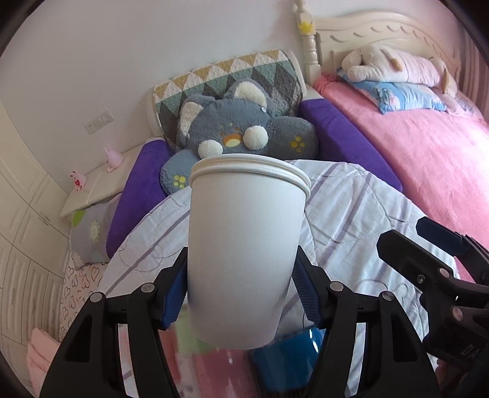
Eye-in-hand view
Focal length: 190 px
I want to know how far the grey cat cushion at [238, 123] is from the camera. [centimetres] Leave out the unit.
66.8

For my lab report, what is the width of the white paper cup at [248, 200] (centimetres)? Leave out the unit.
5.6

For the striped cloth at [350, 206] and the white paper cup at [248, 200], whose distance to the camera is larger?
striped cloth

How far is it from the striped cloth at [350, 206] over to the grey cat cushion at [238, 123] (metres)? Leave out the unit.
0.564

